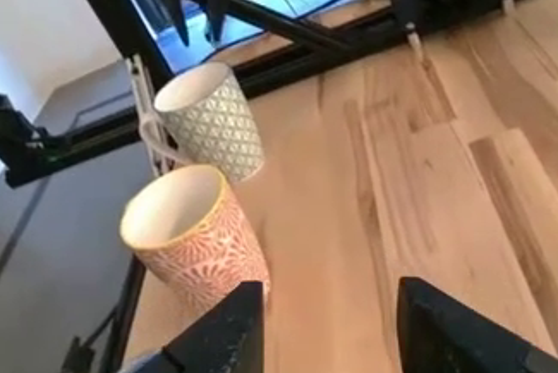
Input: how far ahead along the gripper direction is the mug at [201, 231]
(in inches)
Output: 9.7 in forward.
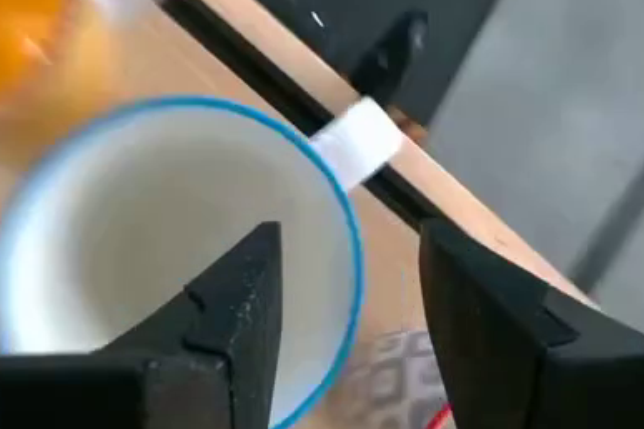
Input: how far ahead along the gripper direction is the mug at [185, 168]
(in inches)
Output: 1.1 in forward.
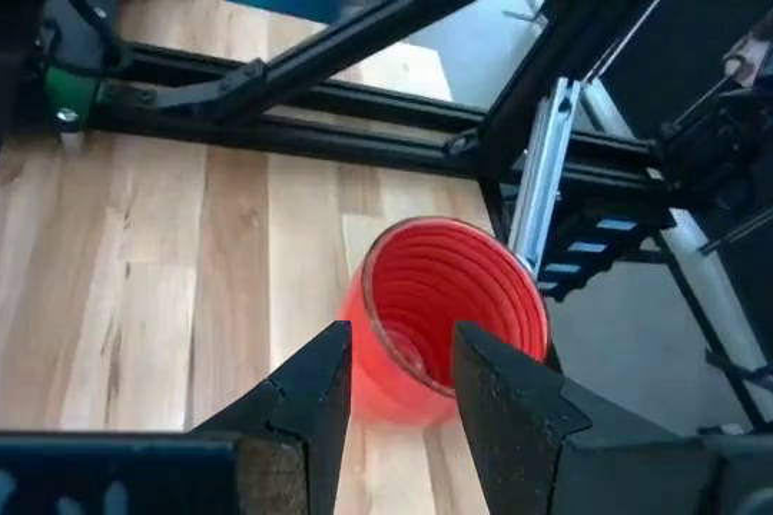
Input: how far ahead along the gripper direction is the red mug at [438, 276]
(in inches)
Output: 4.8 in forward.
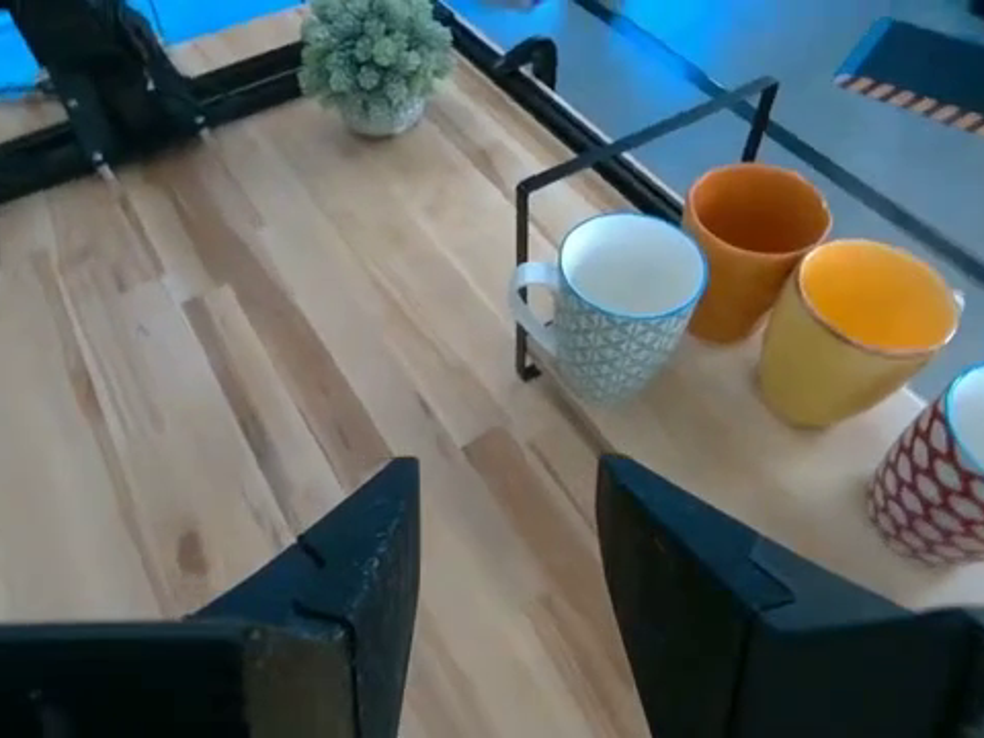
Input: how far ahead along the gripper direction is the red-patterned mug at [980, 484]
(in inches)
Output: 6.8 in forward.
